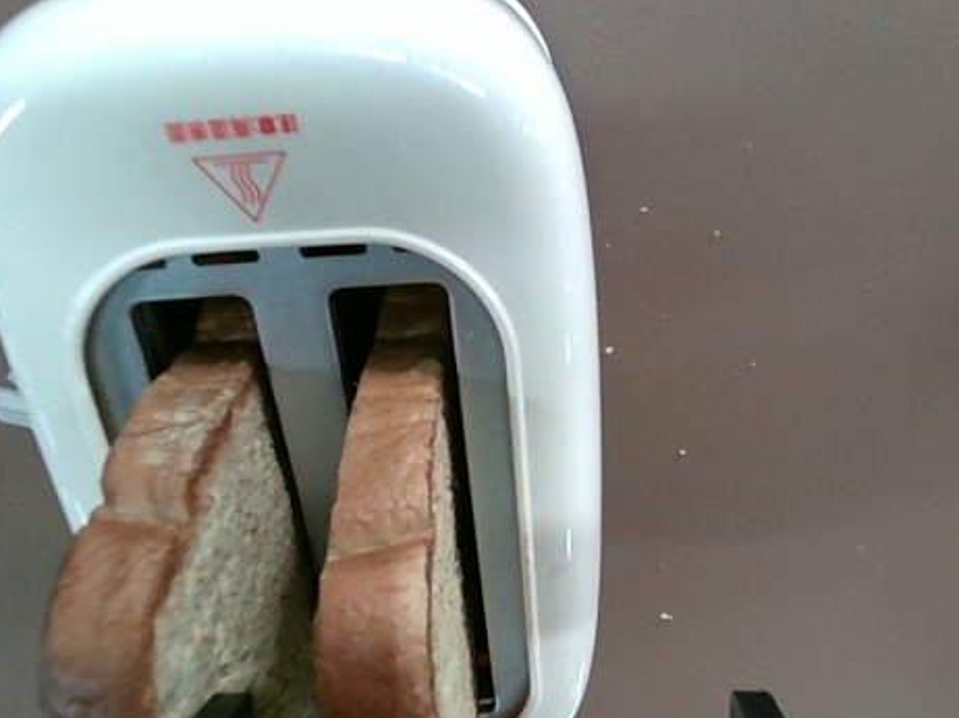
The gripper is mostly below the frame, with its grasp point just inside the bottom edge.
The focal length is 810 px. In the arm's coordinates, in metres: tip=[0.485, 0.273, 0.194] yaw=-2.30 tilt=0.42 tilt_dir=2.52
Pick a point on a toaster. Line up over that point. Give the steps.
Toaster: pixel (302, 127)
Spot straight below the gripper: (496, 570)
Error right in the image: about -0.031 m
Error up in the image: about 0.108 m
Image right, in the arm's axes = (cos(yaw), sin(yaw)) = (cos(-2.30), sin(-2.30)) = (-0.666, -0.746)
Image up, in the arm's axes = (-sin(yaw), cos(yaw)) = (0.746, -0.666)
Move = error right * image right + error up * image up = -0.031 * (-0.666, -0.746) + 0.108 * (0.746, -0.666) = (0.101, -0.049) m
Target = tip + move = (0.485, 0.273) + (0.101, -0.049) = (0.586, 0.224) m
Length of the move = sqrt(0.101^2 + (-0.049)^2) = 0.112 m
Lined up already (within 0.02 m)? 0.112 >= 0.02, so no
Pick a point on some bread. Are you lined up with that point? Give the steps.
Bread: pixel (389, 640)
Spot straight below the gripper: (496, 570)
Error right in the image: about -0.016 m
Error up in the image: about 0.038 m, after correcting for the viewing angle (in raw pixels, the point is below the landing spot)
Image right, in the arm's axes = (cos(yaw), sin(yaw)) = (cos(-2.30), sin(-2.30)) = (-0.666, -0.746)
Image up, in the arm's axes = (-sin(yaw), cos(yaw)) = (0.746, -0.666)
Move = error right * image right + error up * image up = -0.016 * (-0.666, -0.746) + 0.038 * (0.746, -0.666) = (0.039, -0.013) m
Target = tip + move = (0.485, 0.273) + (0.039, -0.013) = (0.524, 0.260) m
Length of the move = sqrt(0.039^2 + (-0.013)^2) = 0.041 m
Lined up (within 0.02 m)? 0.041 >= 0.02, so no
